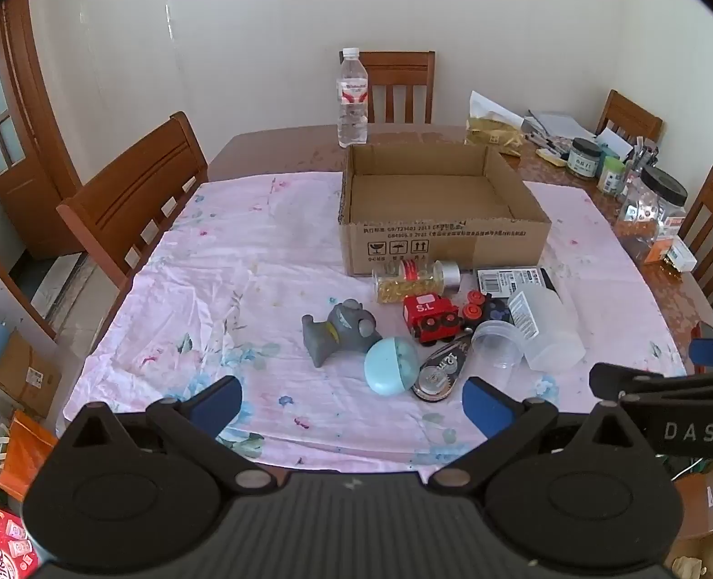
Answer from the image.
[INFO] proximity winner pixel (275, 208) vs pixel (294, 284): Pixel (294, 284).
[INFO] pixel (561, 208) distance to camera: 51.3 centimeters.
[INFO] point-to-point distance pixel (365, 398)–pixel (275, 208): 34.6 centimeters.
[INFO] closer: pixel (177, 74) or pixel (151, 505): Pixel (151, 505).
[INFO] dist pixel (151, 505) to pixel (151, 65): 180.0 centimeters.
[INFO] lens-to-pixel (151, 65) distance: 111.3 centimeters.
